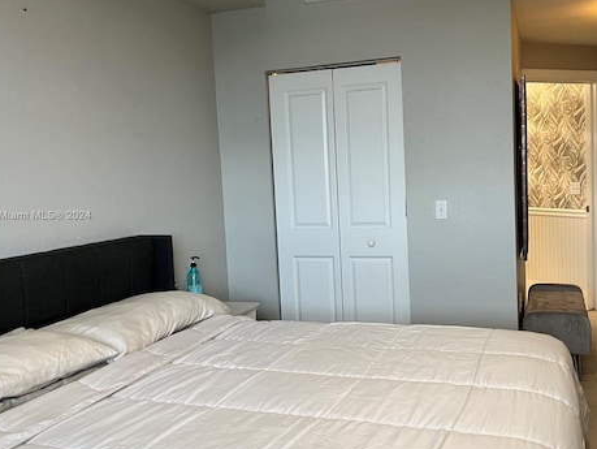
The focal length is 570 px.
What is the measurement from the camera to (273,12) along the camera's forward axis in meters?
3.65

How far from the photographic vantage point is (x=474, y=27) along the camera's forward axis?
3187 mm

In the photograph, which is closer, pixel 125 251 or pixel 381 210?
pixel 125 251

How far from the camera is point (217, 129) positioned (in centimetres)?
385

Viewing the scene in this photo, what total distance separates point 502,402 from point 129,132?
2.27 metres

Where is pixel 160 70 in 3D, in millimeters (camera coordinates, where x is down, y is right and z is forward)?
(-869, -775, 3287)

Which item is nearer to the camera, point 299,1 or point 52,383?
point 52,383

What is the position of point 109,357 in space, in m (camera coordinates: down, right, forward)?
(0.47, -0.66, 2.09)

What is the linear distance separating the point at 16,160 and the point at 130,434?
1.34m

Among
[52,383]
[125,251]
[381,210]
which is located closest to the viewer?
[52,383]

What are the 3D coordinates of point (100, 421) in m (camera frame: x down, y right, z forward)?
(0.55, -0.56, 1.67)

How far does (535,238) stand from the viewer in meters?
5.73

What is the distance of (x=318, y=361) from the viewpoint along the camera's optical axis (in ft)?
6.75

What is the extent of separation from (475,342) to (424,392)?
52 cm

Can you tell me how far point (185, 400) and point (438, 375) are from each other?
802 mm

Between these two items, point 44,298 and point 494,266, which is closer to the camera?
point 44,298

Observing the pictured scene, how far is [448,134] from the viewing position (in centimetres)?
330

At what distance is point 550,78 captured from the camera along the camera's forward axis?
15.8ft

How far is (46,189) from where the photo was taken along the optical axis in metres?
2.53

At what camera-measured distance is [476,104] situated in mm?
3225

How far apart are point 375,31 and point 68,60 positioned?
1728 millimetres

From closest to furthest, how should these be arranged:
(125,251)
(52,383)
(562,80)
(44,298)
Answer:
(52,383)
(44,298)
(125,251)
(562,80)

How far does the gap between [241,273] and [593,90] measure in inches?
141
